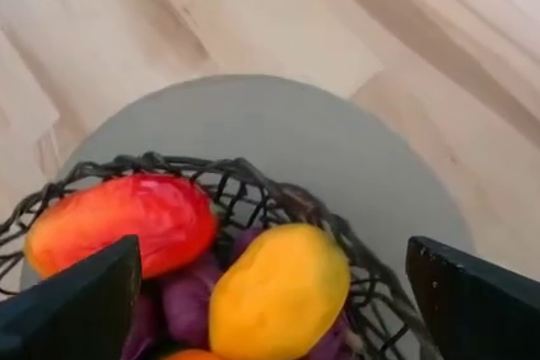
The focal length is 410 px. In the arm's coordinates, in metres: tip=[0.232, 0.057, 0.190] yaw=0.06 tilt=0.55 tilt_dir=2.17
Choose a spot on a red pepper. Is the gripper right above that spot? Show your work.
Red pepper: pixel (124, 224)
Going straight down, the gripper lands at: (320, 240)
Error right in the picture ≈ -0.096 m
Error up in the picture ≈ 0.008 m
Picture right, in the arm's axes = (cos(yaw), sin(yaw)) = (cos(0.06), sin(0.06)) = (0.998, 0.060)
Picture up, in the arm's axes = (-sin(yaw), cos(yaw)) = (-0.060, 0.998)
Move = error right × picture right + error up × picture up = -0.096 × (0.998, 0.060) + 0.008 × (-0.060, 0.998) = (-0.096, 0.002) m
Target = tip + move = (0.232, 0.057) + (-0.096, 0.002) = (0.136, 0.059) m
Length of the move = √((-0.096)² + 0.002²) = 0.096 m
Lined up (within 0.02 m)? 0.096 ≥ 0.02, so no
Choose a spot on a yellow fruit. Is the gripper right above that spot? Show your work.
Yellow fruit: pixel (275, 291)
Going straight down, the gripper lands at: (320, 240)
Error right in the picture ≈ -0.018 m
Error up in the picture ≈ -0.023 m
Picture right, in the arm's axes = (cos(yaw), sin(yaw)) = (cos(0.06), sin(0.06)) = (0.998, 0.060)
Picture up, in the arm's axes = (-sin(yaw), cos(yaw)) = (-0.060, 0.998)
Move = error right × picture right + error up × picture up = -0.018 × (0.998, 0.060) + (-0.023) × (-0.060, 0.998) = (-0.017, -0.024) m
Target = tip + move = (0.232, 0.057) + (-0.017, -0.024) = (0.215, 0.033) m
Length of the move = √((-0.017)² + (-0.024)²) = 0.029 m
Lined up (within 0.02 m)? 0.029 ≥ 0.02, so no
